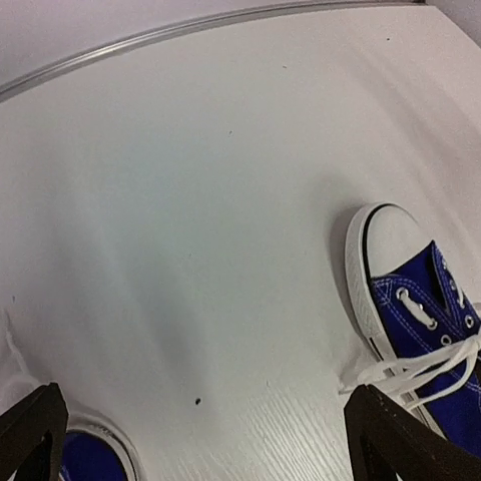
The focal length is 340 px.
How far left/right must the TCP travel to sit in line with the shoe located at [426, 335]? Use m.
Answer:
right by 0.158
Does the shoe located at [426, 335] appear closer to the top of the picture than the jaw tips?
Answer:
yes
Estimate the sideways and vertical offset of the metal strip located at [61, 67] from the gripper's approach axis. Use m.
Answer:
left by 0.170, up by 0.116
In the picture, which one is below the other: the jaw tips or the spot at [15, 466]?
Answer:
the spot at [15, 466]
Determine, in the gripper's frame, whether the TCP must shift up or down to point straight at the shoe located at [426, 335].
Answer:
down
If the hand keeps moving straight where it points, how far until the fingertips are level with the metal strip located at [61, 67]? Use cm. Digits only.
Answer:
32.0
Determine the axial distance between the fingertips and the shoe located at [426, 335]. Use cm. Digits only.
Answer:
9.4
